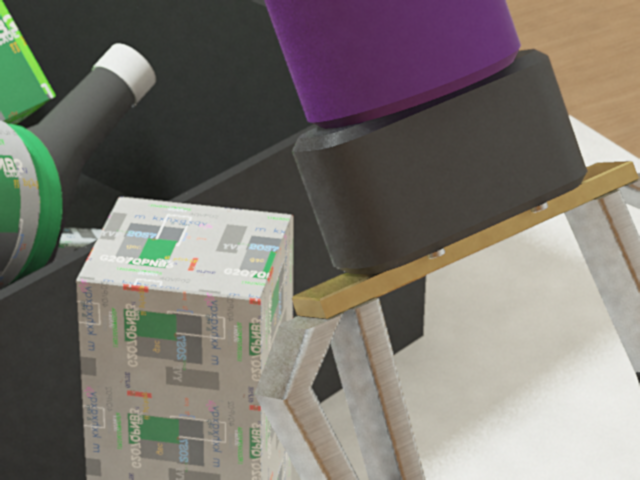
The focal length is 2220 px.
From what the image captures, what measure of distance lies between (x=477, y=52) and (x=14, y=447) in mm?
490

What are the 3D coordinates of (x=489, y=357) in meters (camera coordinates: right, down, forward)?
(0.095, 0.066, 1.241)

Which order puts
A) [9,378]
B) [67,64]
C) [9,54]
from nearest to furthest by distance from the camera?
1. [9,378]
2. [9,54]
3. [67,64]

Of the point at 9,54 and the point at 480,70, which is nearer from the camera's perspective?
the point at 480,70

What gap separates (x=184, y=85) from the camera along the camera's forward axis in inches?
51.37

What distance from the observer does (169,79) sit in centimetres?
131.2

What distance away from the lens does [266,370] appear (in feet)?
1.975

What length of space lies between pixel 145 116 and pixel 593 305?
291 mm

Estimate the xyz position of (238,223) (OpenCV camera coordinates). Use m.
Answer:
(-0.035, -0.007, 0.941)

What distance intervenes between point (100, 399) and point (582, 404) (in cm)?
36.0

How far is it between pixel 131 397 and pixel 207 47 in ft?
1.286

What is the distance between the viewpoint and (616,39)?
343.5 centimetres

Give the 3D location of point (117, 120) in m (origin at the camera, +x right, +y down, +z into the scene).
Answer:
(-0.108, -0.064, 1.186)

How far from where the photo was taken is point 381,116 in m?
0.587

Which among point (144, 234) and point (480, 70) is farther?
point (144, 234)

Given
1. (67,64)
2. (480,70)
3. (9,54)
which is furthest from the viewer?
(67,64)

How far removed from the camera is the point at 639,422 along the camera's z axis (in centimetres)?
119.0

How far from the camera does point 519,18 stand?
11.464 feet

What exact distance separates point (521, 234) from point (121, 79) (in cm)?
29.7

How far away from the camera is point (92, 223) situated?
1354 millimetres

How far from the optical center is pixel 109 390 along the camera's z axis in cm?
92.8

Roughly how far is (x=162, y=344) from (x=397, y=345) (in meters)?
0.347

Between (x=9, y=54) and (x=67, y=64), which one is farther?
(x=67, y=64)
